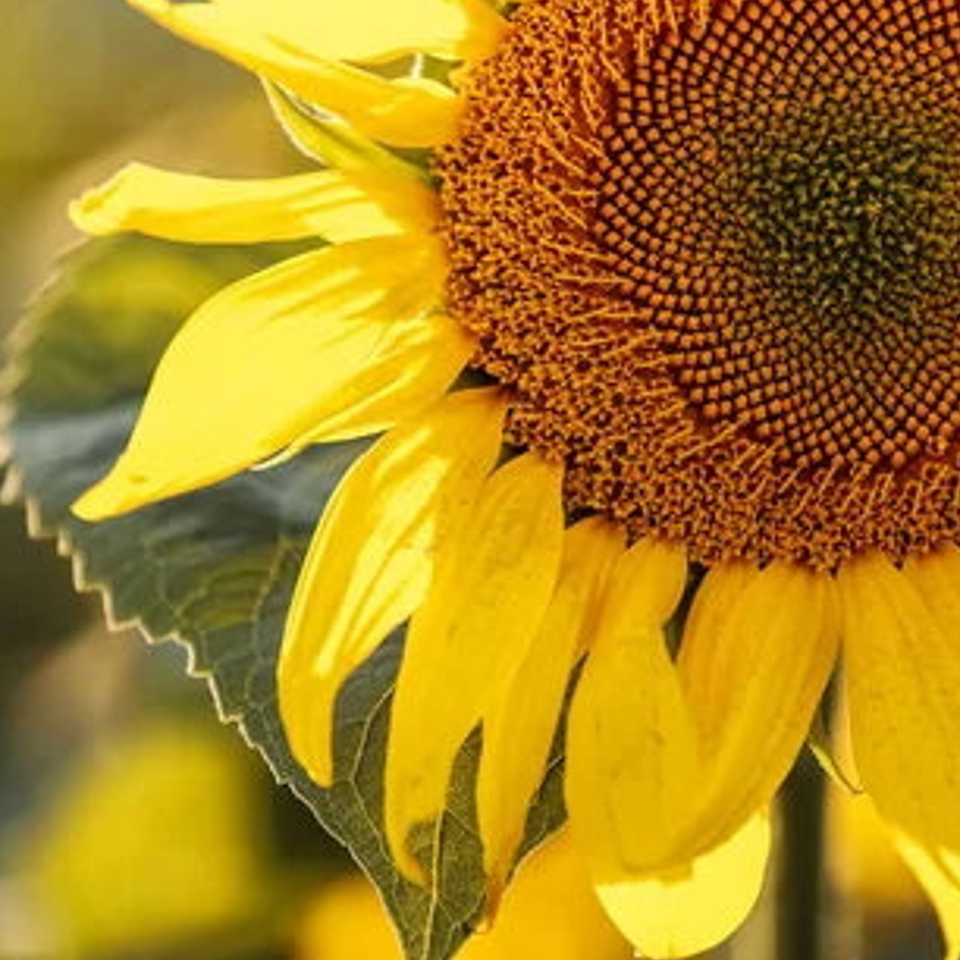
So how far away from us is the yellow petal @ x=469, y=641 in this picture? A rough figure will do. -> 0.62 meters.
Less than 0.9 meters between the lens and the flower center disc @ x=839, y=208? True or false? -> True.
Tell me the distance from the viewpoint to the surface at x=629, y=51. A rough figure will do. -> 0.64 meters.
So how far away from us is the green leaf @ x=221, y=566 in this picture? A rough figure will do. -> 0.64 meters.
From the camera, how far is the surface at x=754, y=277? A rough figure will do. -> 0.65 meters.
